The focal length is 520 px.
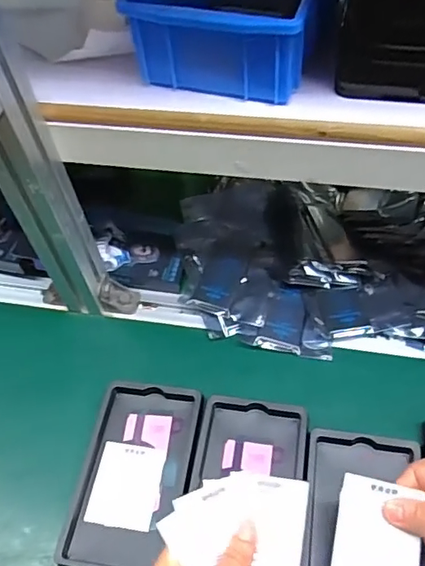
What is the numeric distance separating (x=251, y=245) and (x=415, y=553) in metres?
0.333

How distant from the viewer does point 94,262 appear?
523 millimetres

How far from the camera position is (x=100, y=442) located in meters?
0.464

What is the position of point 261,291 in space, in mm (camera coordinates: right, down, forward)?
(52, 9, 544)

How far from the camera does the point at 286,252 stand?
53.1cm

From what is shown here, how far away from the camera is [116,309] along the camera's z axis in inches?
21.84

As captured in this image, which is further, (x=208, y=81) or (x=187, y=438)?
(x=187, y=438)

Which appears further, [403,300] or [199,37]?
[403,300]

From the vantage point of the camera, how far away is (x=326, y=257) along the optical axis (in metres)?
0.535

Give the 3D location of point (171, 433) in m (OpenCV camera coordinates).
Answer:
(-0.037, 0.137, 0.468)

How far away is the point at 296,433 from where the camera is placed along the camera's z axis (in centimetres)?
45.3

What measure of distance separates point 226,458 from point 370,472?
12.3 centimetres

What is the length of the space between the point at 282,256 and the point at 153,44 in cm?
24.1

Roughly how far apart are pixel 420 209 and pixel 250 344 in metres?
0.239

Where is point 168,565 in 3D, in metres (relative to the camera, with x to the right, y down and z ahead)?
(-0.029, 0.187, 0.340)

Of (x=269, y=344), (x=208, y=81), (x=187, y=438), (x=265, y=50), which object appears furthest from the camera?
(x=269, y=344)

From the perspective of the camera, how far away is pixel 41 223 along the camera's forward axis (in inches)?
17.61

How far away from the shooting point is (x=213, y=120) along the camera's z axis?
0.382m

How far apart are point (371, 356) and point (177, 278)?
21.7 cm

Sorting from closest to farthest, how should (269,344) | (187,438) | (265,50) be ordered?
1. (265,50)
2. (187,438)
3. (269,344)

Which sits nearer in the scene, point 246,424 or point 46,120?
point 46,120

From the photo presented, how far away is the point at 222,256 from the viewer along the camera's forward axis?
1.855 ft

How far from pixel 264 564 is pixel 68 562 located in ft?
0.538
